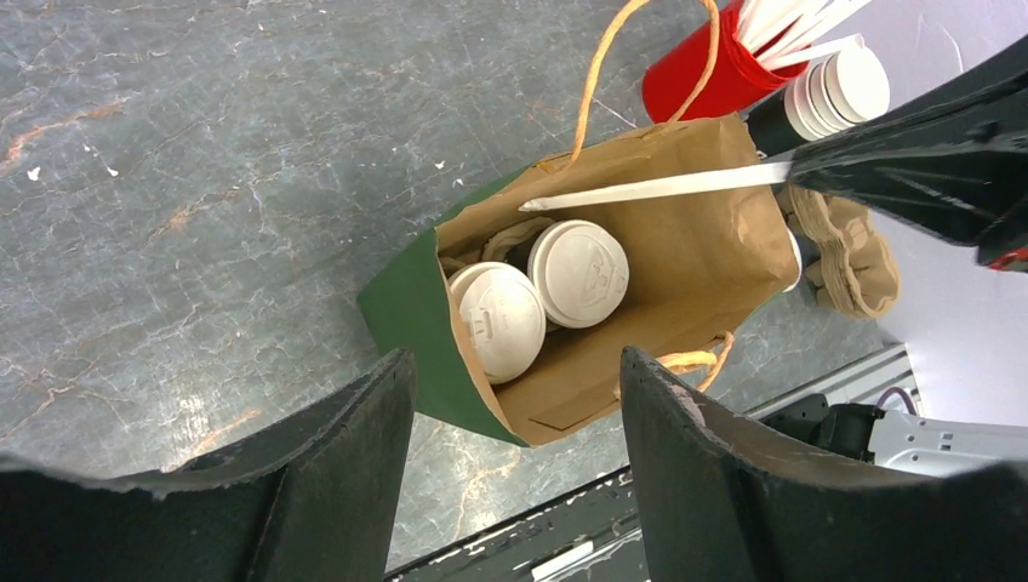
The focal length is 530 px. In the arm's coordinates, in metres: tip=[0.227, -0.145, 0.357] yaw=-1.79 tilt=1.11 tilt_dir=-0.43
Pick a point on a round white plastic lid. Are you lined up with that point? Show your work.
Round white plastic lid: pixel (497, 303)
Going straight down, the gripper lands at: (362, 382)
Error right in the picture: about 0.072 m
Error up in the picture: about 0.052 m
Picture right, in the arm's axes = (cos(yaw), sin(yaw)) = (cos(-1.79), sin(-1.79)) = (-0.217, -0.976)
Picture up, in the arm's axes = (-sin(yaw), cos(yaw)) = (0.976, -0.217)
Move = error right * picture right + error up * picture up = 0.072 * (-0.217, -0.976) + 0.052 * (0.976, -0.217) = (0.035, -0.082) m
Goal = tip + move = (0.227, -0.145) + (0.035, -0.082) = (0.262, -0.227) m
Length of the move = sqrt(0.035^2 + (-0.082)^2) = 0.089 m
Lined up (within 0.02 m)? 0.089 >= 0.02, so no
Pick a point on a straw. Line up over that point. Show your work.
Straw: pixel (761, 175)
Going straight down, the gripper lands at: (362, 382)
Error right in the picture: about 0.146 m
Error up in the picture: about 0.094 m
Picture right, in the arm's axes = (cos(yaw), sin(yaw)) = (cos(-1.79), sin(-1.79)) = (-0.217, -0.976)
Picture up, in the arm's axes = (-sin(yaw), cos(yaw)) = (0.976, -0.217)
Move = error right * picture right + error up * picture up = 0.146 * (-0.217, -0.976) + 0.094 * (0.976, -0.217) = (0.060, -0.163) m
Goal = tip + move = (0.227, -0.145) + (0.060, -0.163) = (0.287, -0.308) m
Length of the move = sqrt(0.060^2 + (-0.163)^2) = 0.174 m
Lined up to begin with (within 0.02 m)? 0.174 >= 0.02, so no
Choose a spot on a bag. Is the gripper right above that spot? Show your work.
Bag: pixel (704, 241)
Going straight down, the gripper lands at: (362, 382)
Error right in the picture: about 0.204 m
Error up in the picture: about 0.093 m
Picture right, in the arm's axes = (cos(yaw), sin(yaw)) = (cos(-1.79), sin(-1.79)) = (-0.217, -0.976)
Picture up, in the arm's axes = (-sin(yaw), cos(yaw)) = (0.976, -0.217)
Move = error right * picture right + error up * picture up = 0.204 * (-0.217, -0.976) + 0.093 * (0.976, -0.217) = (0.047, -0.219) m
Goal = tip + move = (0.227, -0.145) + (0.047, -0.219) = (0.274, -0.364) m
Length of the move = sqrt(0.047^2 + (-0.219)^2) = 0.224 m
Lined up (within 0.02 m)? 0.224 >= 0.02, so no
